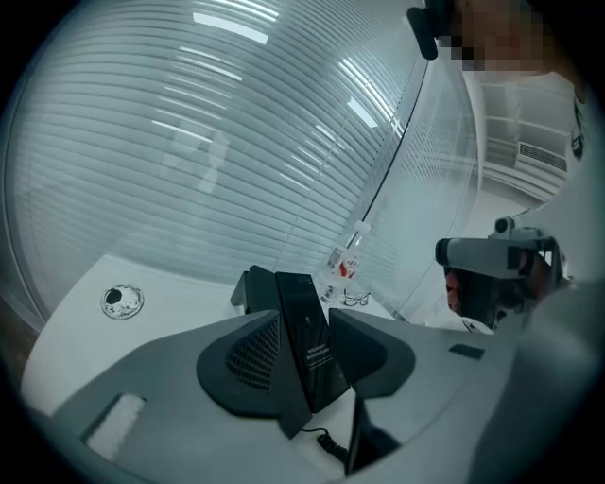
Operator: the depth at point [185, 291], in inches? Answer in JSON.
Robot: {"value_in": 8.6}
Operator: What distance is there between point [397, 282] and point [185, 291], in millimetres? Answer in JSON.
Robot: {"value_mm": 899}
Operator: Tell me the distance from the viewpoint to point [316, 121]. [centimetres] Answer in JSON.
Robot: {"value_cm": 23.6}
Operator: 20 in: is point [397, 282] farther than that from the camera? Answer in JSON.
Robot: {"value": true}
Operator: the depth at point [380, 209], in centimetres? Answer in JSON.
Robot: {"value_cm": 40.4}
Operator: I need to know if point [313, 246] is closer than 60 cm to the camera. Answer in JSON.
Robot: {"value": true}
